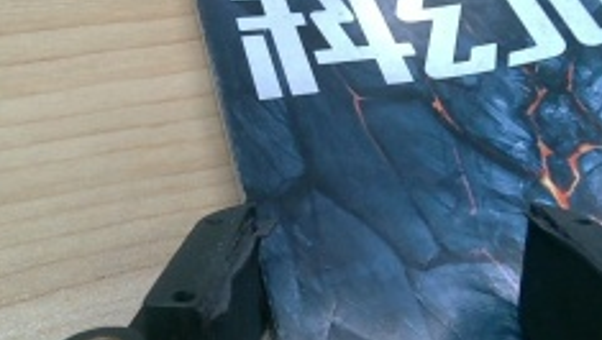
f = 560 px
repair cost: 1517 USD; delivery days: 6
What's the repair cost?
1517 USD

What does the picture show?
A dark blue item with white lettering and glowing orange cracks lies on a pale wooden surface, with black gripper fingers in front.

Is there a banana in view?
No, there isn't.

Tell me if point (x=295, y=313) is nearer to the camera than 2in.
No

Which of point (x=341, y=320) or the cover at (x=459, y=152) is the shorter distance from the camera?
Closer: point (x=341, y=320)

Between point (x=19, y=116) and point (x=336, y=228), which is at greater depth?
Point (x=19, y=116) is deeper.

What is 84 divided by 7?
12

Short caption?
Dark lava-patterned cover on wood

